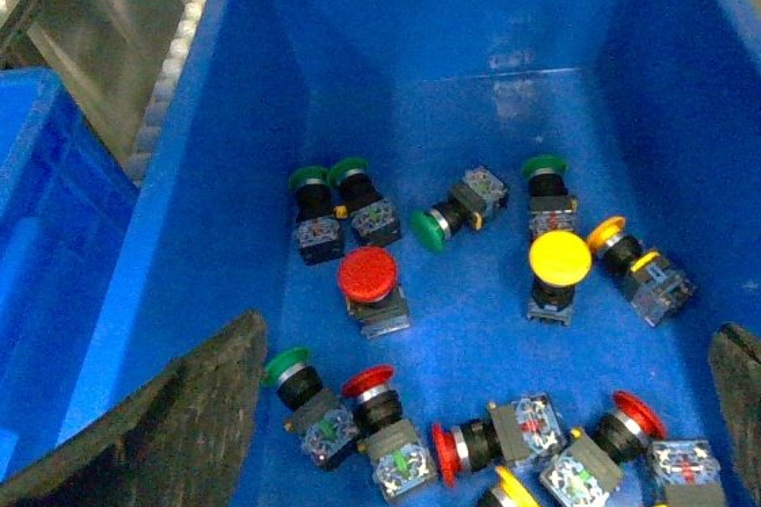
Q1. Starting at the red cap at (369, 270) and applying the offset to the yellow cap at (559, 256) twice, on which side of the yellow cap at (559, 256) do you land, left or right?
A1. right

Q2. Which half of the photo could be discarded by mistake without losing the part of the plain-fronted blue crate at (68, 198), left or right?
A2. right

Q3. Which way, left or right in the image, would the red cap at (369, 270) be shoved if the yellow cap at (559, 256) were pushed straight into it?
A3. left

